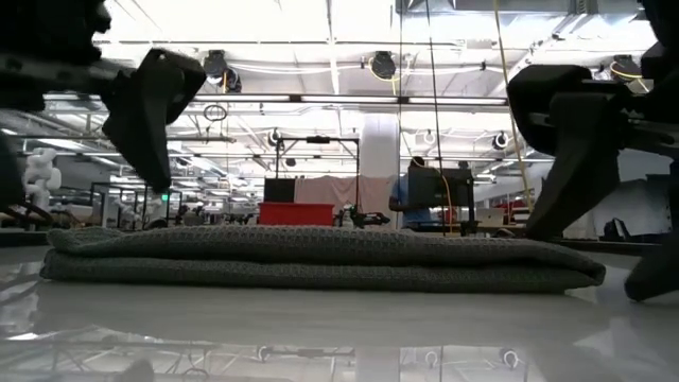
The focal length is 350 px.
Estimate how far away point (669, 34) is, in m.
0.15
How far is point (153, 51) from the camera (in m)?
0.22
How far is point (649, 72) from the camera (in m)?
0.17
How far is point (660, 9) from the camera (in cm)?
14.2
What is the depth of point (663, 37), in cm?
15.3
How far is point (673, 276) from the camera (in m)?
0.12
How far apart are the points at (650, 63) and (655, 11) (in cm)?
2.7
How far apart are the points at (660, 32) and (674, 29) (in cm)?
0.5
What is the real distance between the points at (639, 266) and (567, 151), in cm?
6.7
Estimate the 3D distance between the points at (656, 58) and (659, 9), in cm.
2.6
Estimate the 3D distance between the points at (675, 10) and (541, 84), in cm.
6.0
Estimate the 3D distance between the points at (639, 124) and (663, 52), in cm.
3.3
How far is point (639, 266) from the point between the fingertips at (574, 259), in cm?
2.3
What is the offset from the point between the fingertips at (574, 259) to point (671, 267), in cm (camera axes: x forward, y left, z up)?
-2.5, -1.7, 0.2
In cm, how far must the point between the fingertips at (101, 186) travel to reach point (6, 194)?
3.3
